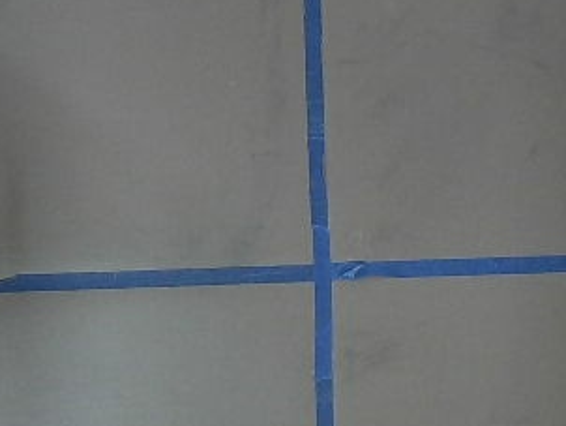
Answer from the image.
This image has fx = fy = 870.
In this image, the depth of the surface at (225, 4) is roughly 493 millimetres.
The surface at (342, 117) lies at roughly 495 millimetres from the camera.
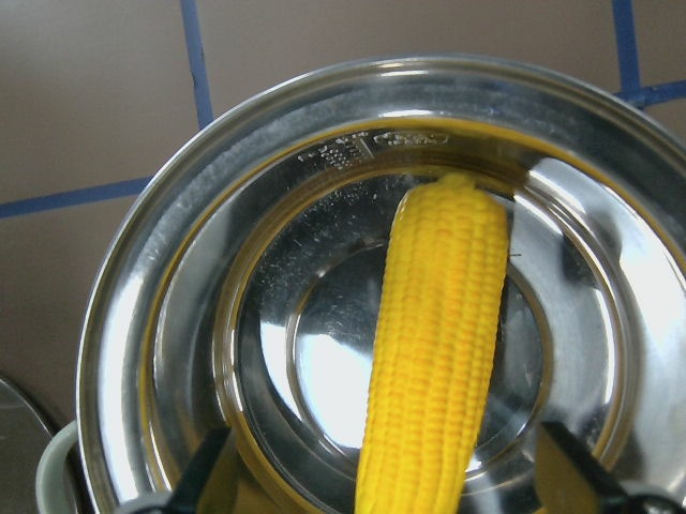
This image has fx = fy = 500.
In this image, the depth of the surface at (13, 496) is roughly 345 millimetres.
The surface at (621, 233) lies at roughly 186 millimetres from the camera.
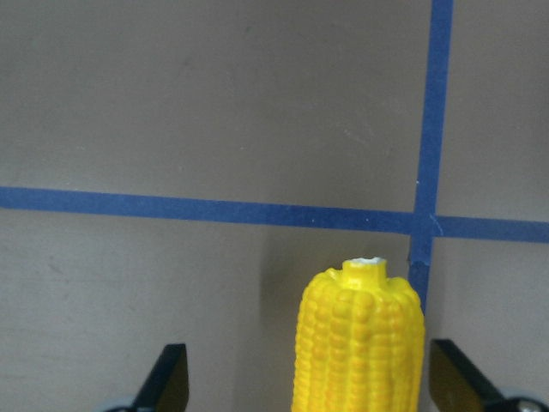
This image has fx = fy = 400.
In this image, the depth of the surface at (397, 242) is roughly 184 millimetres.
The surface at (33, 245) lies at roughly 183 millimetres from the camera.
